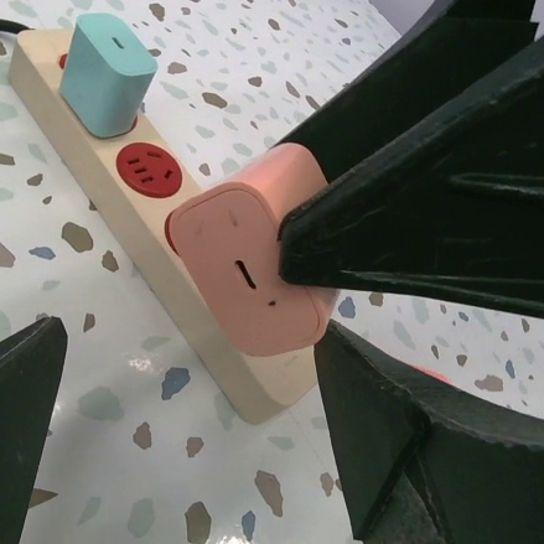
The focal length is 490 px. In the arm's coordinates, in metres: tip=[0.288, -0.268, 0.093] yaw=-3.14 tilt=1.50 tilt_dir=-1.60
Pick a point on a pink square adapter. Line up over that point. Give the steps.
Pink square adapter: at (224, 228)
Spot straight below the gripper: (188, 330)
Offset right in the image ≈ -0.012 m (as if seen from straight overhead; perspective puts the point's pixel right of the landing spot)
Offset up in the image ≈ -0.001 m
Image right, in the arm's axes = (cos(yaw), sin(yaw)) = (cos(-3.14), sin(-3.14)) = (-1.000, -0.002)
Image up, in the arm's axes = (-sin(yaw), cos(yaw)) = (0.002, -1.000)
Move = offset right · image right + offset up · image up = -0.012 · (-1.000, -0.002) + (-0.001) · (0.002, -1.000) = (0.012, 0.001) m
New position = tip + move = (0.288, -0.268) + (0.012, 0.001) = (0.300, -0.267) m
Distance to move = √(0.012² + 0.001²) = 0.012 m
Already lined up (within 0.02 m)? 0.012 < 0.02, so yes
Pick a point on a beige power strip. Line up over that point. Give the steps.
Beige power strip: at (260, 386)
Spot straight below the gripper: (188, 330)
Offset right in the image ≈ 0.059 m
Offset up in the image ≈ 0.014 m (as if seen from straight overhead; perspective puts the point's pixel below the landing spot)
Image right, in the arm's axes = (cos(yaw), sin(yaw)) = (cos(-3.14), sin(-3.14)) = (-1.000, -0.002)
Image up, in the arm's axes = (-sin(yaw), cos(yaw)) = (0.002, -1.000)
Move = offset right · image right + offset up · image up = 0.059 · (-1.000, -0.002) + 0.014 · (0.002, -1.000) = (-0.059, -0.014) m
New position = tip + move = (0.288, -0.268) + (-0.059, -0.014) = (0.229, -0.282) m
Distance to move = √((-0.059)² + (-0.014)²) = 0.061 m
Already lined up (within 0.02 m)? 0.061 ≥ 0.02, so no
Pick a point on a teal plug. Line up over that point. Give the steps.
Teal plug: at (109, 72)
Spot straight below the gripper: (188, 330)
Offset right in the image ≈ -0.039 m
Offset up in the image ≈ 0.129 m
Image right, in the arm's axes = (cos(yaw), sin(yaw)) = (cos(-3.14), sin(-3.14)) = (-1.000, -0.002)
Image up, in the arm's axes = (-sin(yaw), cos(yaw)) = (0.002, -1.000)
Move = offset right · image right + offset up · image up = -0.039 · (-1.000, -0.002) + 0.129 · (0.002, -1.000) = (0.039, -0.129) m
New position = tip + move = (0.288, -0.268) + (0.039, -0.129) = (0.327, -0.397) m
Distance to move = √(0.039² + (-0.129)²) = 0.135 m
Already lined up (within 0.02 m)? 0.135 ≥ 0.02, so no
